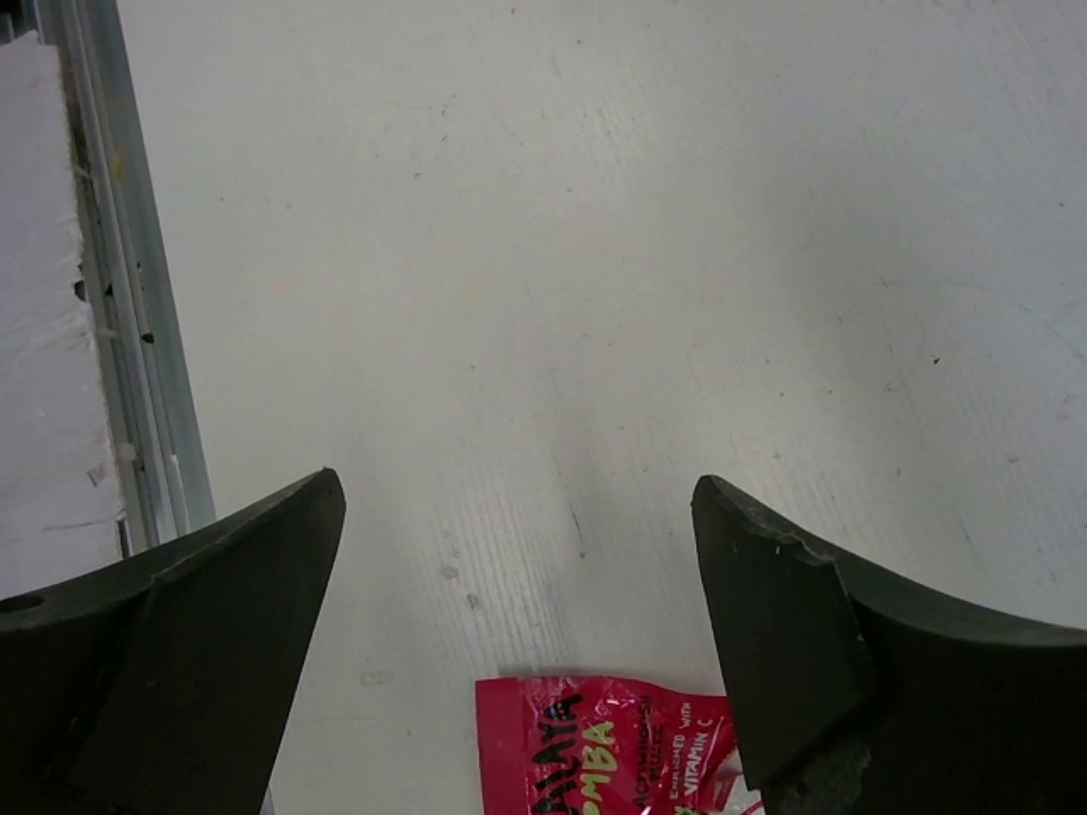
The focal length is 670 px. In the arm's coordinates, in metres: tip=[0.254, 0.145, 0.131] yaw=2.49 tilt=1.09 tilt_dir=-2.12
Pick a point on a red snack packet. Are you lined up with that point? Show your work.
Red snack packet: pixel (571, 746)
Going straight down, the gripper lands at: (582, 516)
Offset right in the image ≈ -0.003 m
Offset up in the image ≈ -0.083 m
Image right, in the arm's axes = (cos(yaw), sin(yaw)) = (cos(2.49), sin(2.49)) = (-0.795, 0.606)
Image up, in the arm's axes = (-sin(yaw), cos(yaw)) = (-0.606, -0.795)
Move = offset right × image right + offset up × image up = -0.003 × (-0.795, 0.606) + (-0.083) × (-0.606, -0.795) = (0.053, 0.064) m
Target = tip + move = (0.254, 0.145) + (0.053, 0.064) = (0.307, 0.209) m
Distance to move = √(0.053² + 0.064²) = 0.083 m
Lined up (within 0.02 m)? 0.083 ≥ 0.02, so no
